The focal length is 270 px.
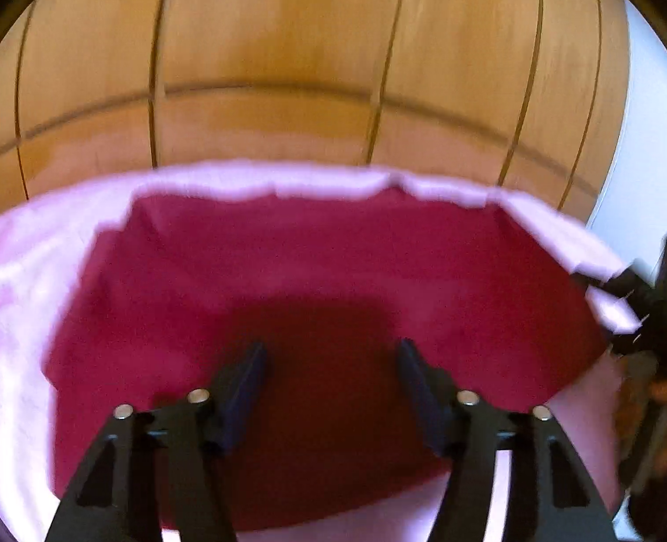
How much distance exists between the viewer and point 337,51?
33.5 cm

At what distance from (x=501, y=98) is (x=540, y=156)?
25.3 cm

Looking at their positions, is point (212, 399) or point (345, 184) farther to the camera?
point (345, 184)

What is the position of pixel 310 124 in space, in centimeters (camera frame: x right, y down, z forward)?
(-3.7, -24.9, 41.7)

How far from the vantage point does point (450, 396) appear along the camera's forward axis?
2.93 inches

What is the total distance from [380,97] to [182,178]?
0.353 meters

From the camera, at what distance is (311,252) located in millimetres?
183

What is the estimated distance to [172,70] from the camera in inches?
10.96

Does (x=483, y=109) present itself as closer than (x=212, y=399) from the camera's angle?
No

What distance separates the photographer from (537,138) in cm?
52.7

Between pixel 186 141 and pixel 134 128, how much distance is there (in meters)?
0.102

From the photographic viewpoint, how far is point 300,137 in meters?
0.428

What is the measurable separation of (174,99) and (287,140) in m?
0.210

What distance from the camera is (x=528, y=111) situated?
18.47 inches

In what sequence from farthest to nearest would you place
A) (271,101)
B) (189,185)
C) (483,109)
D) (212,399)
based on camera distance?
1. (483,109)
2. (271,101)
3. (189,185)
4. (212,399)

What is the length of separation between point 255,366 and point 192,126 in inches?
16.85

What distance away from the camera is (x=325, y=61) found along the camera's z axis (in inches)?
13.54

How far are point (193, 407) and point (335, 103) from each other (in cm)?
46.9

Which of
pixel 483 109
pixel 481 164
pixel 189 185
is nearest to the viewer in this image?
pixel 189 185

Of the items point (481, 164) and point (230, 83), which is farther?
point (481, 164)

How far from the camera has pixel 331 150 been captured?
18.10 inches

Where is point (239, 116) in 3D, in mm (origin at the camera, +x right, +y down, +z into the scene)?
(-151, -252, 373)

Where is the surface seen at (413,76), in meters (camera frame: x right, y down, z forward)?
(0.147, -0.355, 0.388)
